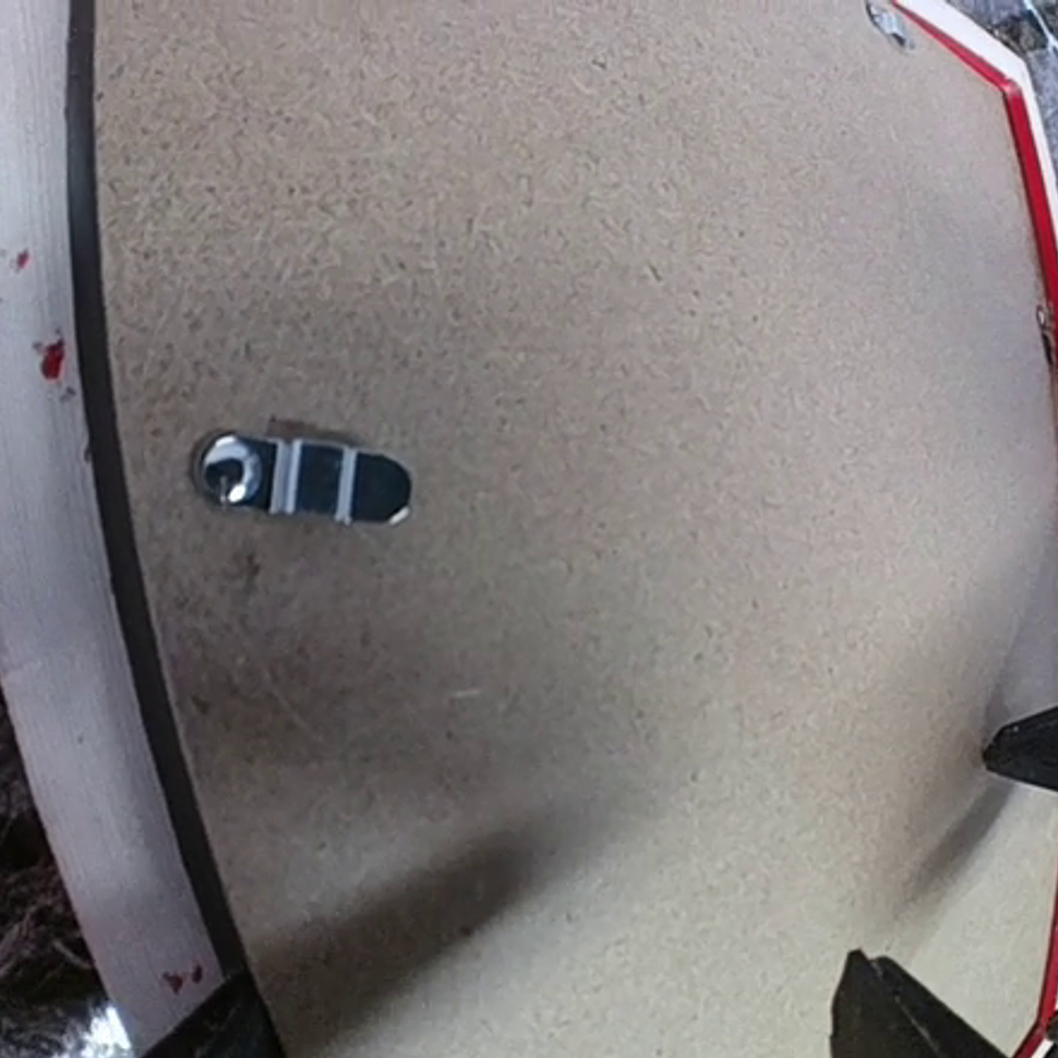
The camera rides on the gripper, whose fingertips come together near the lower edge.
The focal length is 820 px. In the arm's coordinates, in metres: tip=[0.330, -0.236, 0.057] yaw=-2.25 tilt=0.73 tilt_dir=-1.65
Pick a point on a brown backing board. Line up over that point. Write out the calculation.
Brown backing board: pixel (569, 756)
Spot straight below the gripper: (486, 961)
Error right in the image ≈ 0.016 m
Error up in the image ≈ 0.028 m
Image right, in the arm's axes = (cos(yaw), sin(yaw)) = (cos(-2.25), sin(-2.25)) = (-0.628, -0.778)
Image up, in the arm's axes = (-sin(yaw), cos(yaw)) = (0.778, -0.628)
Move = error right · image right + error up · image up = 0.016 · (-0.628, -0.778) + 0.028 · (0.778, -0.628) = (0.012, -0.030) m
Goal = tip + move = (0.330, -0.236) + (0.012, -0.030) = (0.342, -0.266) m
Length of the move = √(0.012² + (-0.030)²) = 0.032 m
Lined up before the move (within 0.02 m)? 0.032 ≥ 0.02, so no
